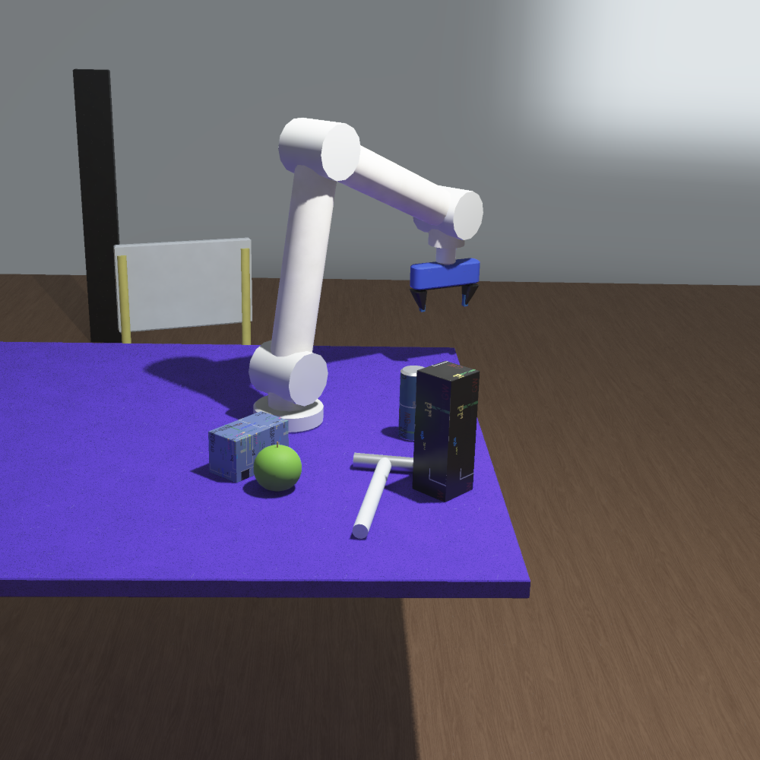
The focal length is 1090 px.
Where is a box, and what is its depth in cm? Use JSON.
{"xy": [244, 444], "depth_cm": 182.4}
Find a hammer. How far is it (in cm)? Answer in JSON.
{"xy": [375, 485], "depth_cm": 177.8}
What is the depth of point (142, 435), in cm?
201.8
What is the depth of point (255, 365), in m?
2.054
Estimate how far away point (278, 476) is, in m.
1.767
